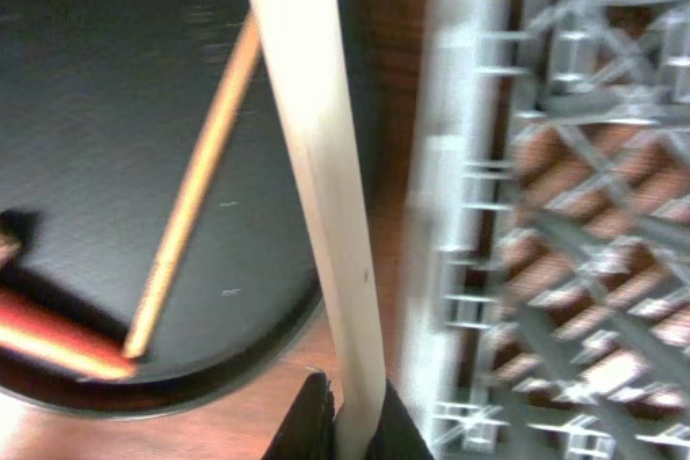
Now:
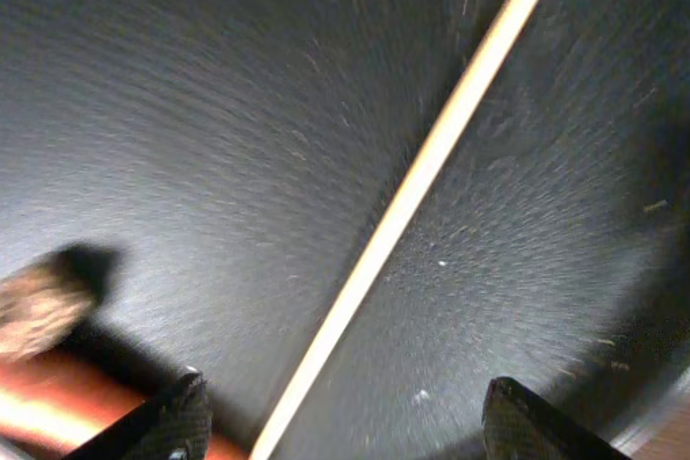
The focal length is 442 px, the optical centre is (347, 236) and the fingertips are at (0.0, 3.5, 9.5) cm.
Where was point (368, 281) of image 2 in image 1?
[187, 216]
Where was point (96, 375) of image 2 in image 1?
[20, 296]
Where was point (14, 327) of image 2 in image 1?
out of view
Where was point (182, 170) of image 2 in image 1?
[76, 161]
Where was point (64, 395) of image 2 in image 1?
out of view
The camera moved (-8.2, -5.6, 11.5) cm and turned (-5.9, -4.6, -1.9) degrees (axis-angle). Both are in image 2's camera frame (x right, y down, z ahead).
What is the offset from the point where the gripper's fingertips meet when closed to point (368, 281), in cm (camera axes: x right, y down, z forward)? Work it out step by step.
In image 1: (187, 216)
Lens distortion: small
Without the rotation = (187, 216) rotated by (5.9, 4.6, 1.9) degrees = (226, 166)
Disparity in x = 226 - 368 = -142 px
Pixels from centre = 226 - 347 = -121 px
Depth = (focal length × move right - pixels from centre × move ahead) / disparity = (442 × (-8.2) - (-121) × 11.5) / (-142) = (-3624.4 - (-1391.5)) / (-142) = -2232.9 / (-142) = 15.7 cm
Right of the camera = (x - centre x) × depth / focal length = (368 - 347) × 15.7 / 442 = 0.7 cm
Down from the camera = (y - centre y) × depth / focal length = (281 - 236) × 15.7 / 442 = 1.6 cm
Offset = (right, down, depth) - fingertips = (0.7, 1.6, 15.7) - (0.0, 3.5, 9.5) = (0.7, -1.9, 6.2) cm
Would the fingertips close on that exact spot? no
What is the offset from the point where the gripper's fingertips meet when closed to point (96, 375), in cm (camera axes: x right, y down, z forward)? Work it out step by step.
In image 1: (20, 296)
Lens distortion: small
Without the rotation = (20, 296) rotated by (5.9, 4.6, 1.9) degrees = (73, 239)
Disparity in y = 239 - 375 = -136 px
Pixels from centre = 239 - 236 = 3 px
Depth = (focal length × move down - pixels from centre × move ahead) / disparity = (442 × (-5.6) - 3 × 11.5) / (-136) = (-2475.2 - 34.5) / (-136) = -2509.7 / (-136) = 18.5 cm
Right of the camera = (x - centre x) × depth / focal length = (96 - 347) × 18.5 / 442 = -10.5 cm
Down from the camera = (y - centre y) × depth / focal length = (375 - 236) × 18.5 / 442 = 5.8 cm
Offset = (right, down, depth) - fingertips = (-10.5, 5.8, 18.5) - (0.0, 3.5, 9.5) = (-10.5, 2.3, 9.0) cm
Would the fingertips close on that exact spot? no
